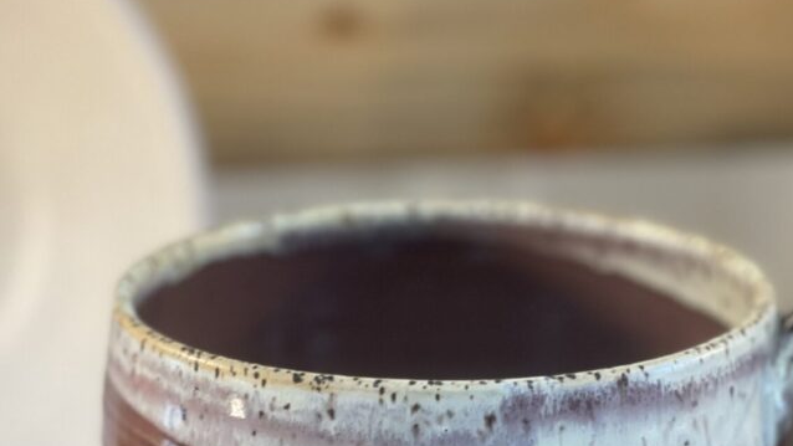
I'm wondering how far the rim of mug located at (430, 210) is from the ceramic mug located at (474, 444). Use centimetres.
11.0 cm.

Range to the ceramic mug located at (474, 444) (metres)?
0.412 m.

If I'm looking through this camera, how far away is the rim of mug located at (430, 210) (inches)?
20.0 in.

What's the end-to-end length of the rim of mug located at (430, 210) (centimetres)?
12.9 cm.

